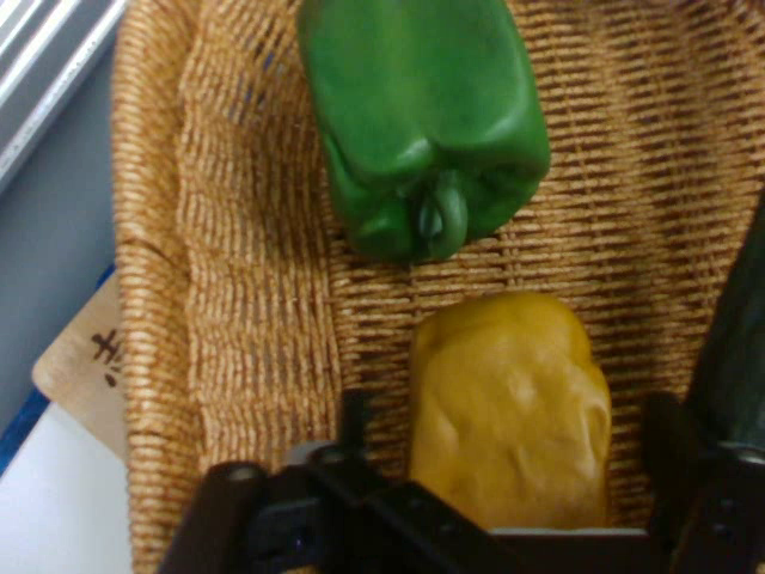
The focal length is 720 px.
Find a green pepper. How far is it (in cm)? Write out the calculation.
Pixel: (426, 120)
Edges: (323, 141), (537, 94)
Span in pixels = √((537 - 323)² + (141 - 94)²) = 219 px
Real span ≈ 5.8 cm
Distance = focal length × real span / span in pixels = 720 × 5.8 / 219 = 19.1 cm
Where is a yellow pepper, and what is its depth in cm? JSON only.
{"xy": [514, 405], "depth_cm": 18.2}
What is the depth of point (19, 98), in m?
0.390
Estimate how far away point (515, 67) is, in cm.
19.1
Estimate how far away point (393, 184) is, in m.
0.194
